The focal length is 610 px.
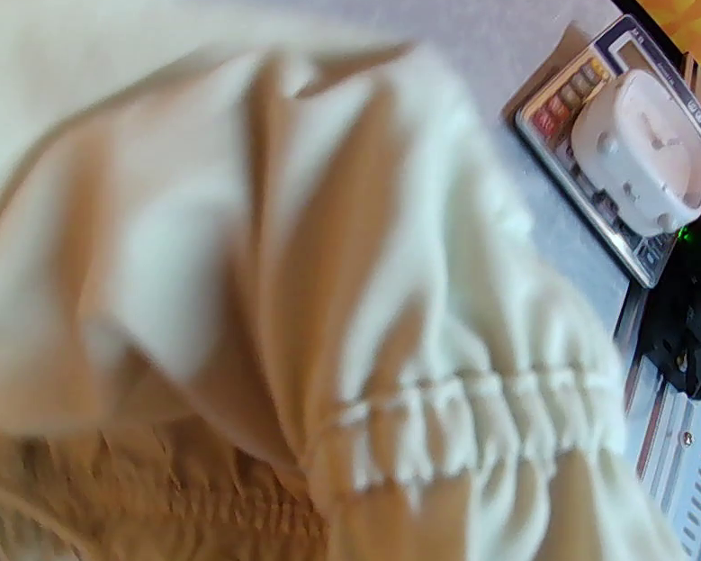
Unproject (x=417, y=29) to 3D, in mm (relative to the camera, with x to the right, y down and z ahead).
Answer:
(37, -146, 327)

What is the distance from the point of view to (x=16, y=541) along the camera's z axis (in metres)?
0.161

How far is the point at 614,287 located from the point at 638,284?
26 mm

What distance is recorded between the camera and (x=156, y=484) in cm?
17.1

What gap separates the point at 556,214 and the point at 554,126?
0.053 metres

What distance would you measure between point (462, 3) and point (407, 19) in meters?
0.056

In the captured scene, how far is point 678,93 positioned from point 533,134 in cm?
16.2

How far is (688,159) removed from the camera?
12.31 inches

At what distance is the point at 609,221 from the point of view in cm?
32.7

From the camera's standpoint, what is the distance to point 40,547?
6.45 inches

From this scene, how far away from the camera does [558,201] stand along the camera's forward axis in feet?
1.090

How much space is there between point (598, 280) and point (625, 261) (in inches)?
0.85

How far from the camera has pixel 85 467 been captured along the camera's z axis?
6.89 inches

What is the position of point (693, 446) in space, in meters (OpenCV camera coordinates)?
(0.220, 0.107, 0.333)

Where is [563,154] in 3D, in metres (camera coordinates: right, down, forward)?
(0.121, -0.073, 0.327)

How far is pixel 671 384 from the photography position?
33.7cm

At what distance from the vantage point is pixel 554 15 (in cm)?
40.8
